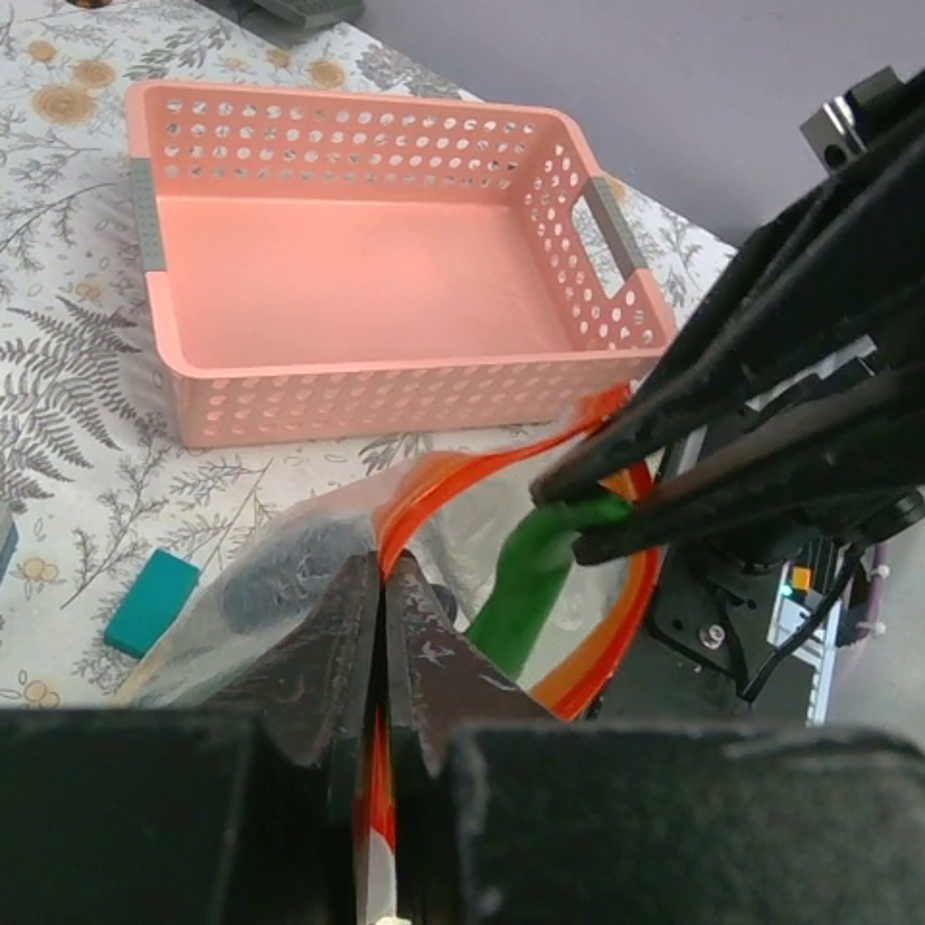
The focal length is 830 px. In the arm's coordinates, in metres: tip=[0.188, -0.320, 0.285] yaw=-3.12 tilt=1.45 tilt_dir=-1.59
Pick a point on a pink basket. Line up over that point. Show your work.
Pink basket: at (380, 303)
Spot straight below the gripper: (229, 826)
Error right in the image: about 0.063 m
Error up in the image: about 0.320 m
Image right, in the arm's axes = (cos(yaw), sin(yaw)) = (cos(-3.12), sin(-3.12)) = (-1.000, -0.022)
Image up, in the arm's axes = (-sin(yaw), cos(yaw)) = (0.022, -1.000)
Move = error right * image right + error up * image up = 0.063 * (-1.000, -0.022) + 0.320 * (0.022, -1.000) = (-0.056, -0.321) m
New position = tip + move = (0.188, -0.320) + (-0.056, -0.321) = (0.132, -0.641) m
Length of the move = sqrt((-0.056)^2 + (-0.321)^2) = 0.326 m
Lined up before moving (within 0.02 m)? 0.326 >= 0.02, so no
